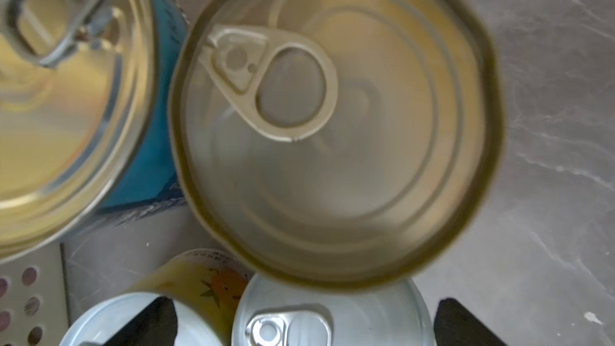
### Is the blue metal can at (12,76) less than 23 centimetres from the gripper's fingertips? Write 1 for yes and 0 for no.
1

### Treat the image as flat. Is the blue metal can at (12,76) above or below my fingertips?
Above.

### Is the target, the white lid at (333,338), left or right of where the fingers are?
Right.

